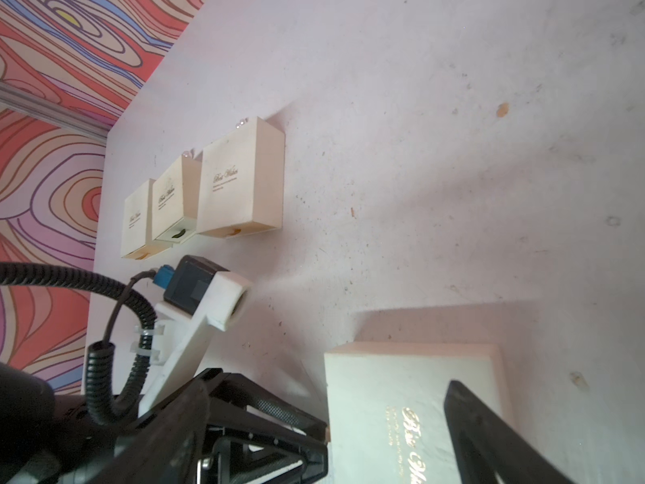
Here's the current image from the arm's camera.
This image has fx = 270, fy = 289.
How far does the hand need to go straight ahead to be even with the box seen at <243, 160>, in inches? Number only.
7.7
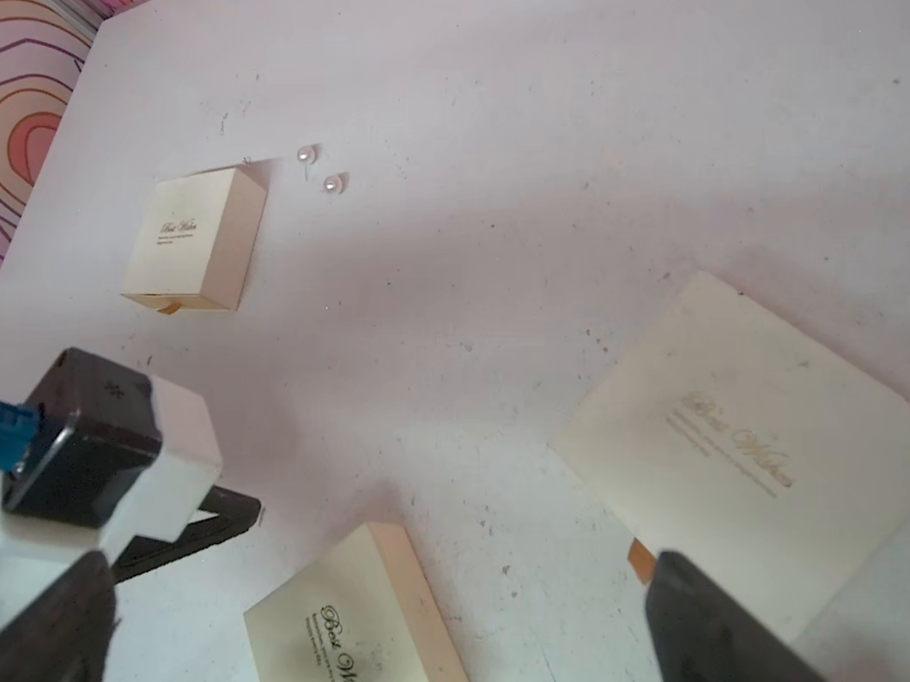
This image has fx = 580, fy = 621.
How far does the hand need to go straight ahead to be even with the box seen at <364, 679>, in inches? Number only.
3.2
